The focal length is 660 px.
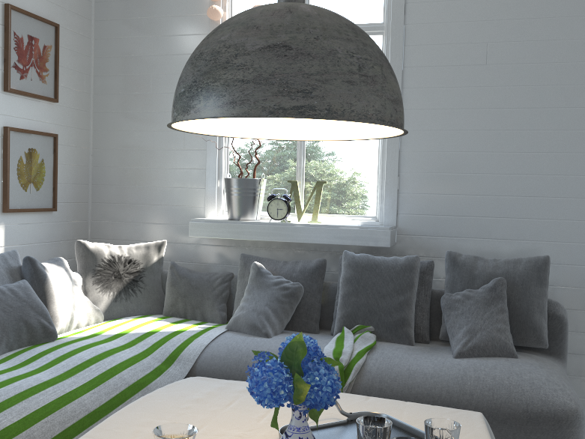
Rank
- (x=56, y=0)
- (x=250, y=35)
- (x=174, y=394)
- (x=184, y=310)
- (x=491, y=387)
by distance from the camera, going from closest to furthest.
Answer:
(x=250, y=35) < (x=174, y=394) < (x=491, y=387) < (x=184, y=310) < (x=56, y=0)

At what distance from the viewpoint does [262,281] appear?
4.38 m

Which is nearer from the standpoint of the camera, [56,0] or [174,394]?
[174,394]

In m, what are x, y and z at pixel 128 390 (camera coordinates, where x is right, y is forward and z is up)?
(-0.83, 3.33, -0.87)

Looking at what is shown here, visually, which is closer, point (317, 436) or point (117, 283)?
point (317, 436)

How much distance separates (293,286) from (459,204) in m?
1.30

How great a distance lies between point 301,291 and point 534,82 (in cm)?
209

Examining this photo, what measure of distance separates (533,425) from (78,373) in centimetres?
223

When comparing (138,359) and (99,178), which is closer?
(138,359)

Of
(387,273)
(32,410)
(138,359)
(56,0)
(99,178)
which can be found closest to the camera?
(32,410)

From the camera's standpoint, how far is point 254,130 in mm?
1951

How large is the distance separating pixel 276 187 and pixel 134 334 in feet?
5.39

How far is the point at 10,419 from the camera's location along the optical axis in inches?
103

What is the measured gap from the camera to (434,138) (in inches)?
184

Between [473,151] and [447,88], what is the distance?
0.47m

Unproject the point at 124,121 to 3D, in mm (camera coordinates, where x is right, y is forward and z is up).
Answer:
(-1354, 5337, 788)

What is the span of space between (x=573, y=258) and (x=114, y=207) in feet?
11.4

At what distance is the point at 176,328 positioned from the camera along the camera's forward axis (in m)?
4.26

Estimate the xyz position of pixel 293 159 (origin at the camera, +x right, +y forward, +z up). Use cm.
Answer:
(1, 503, 46)

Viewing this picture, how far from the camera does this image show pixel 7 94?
14.6 ft

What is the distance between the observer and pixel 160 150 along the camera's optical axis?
5256 millimetres

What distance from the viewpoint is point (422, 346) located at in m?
4.07

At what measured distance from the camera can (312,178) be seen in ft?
16.4
